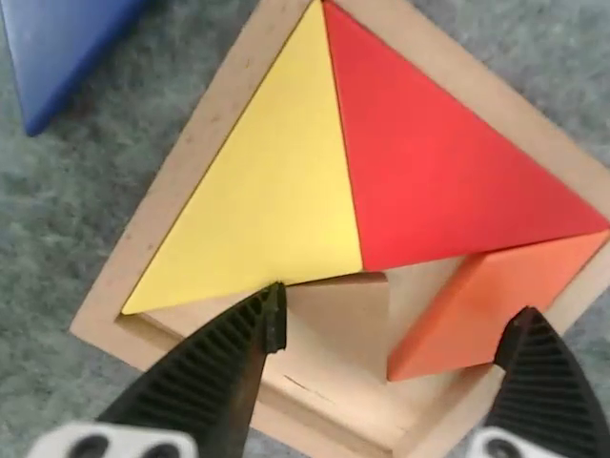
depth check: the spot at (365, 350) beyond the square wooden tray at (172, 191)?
yes
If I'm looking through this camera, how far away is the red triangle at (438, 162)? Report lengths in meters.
0.109 metres
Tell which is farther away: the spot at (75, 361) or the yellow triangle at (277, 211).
the spot at (75, 361)
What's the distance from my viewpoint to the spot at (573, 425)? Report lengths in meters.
0.079 metres
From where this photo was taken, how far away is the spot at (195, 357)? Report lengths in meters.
0.092 metres
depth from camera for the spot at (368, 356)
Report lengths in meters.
0.132 metres
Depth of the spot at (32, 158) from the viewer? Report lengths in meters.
0.113 metres
